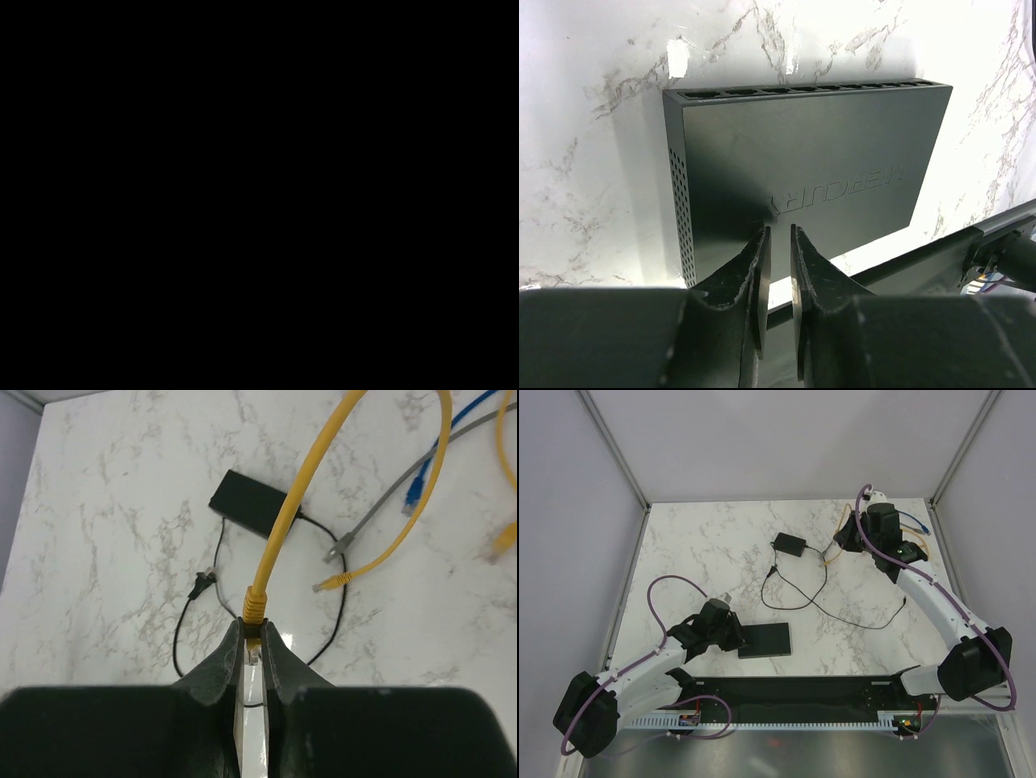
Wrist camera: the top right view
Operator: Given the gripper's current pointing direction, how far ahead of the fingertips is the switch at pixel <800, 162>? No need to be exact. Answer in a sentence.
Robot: In the pointing direction, the distance still to close between the jaws and the switch at pixel <800, 162> is 2 centimetres.
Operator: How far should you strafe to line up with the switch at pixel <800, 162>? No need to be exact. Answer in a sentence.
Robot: Relative to the jaws, the side-to-side position of the switch at pixel <800, 162> is 1 centimetre to the right.
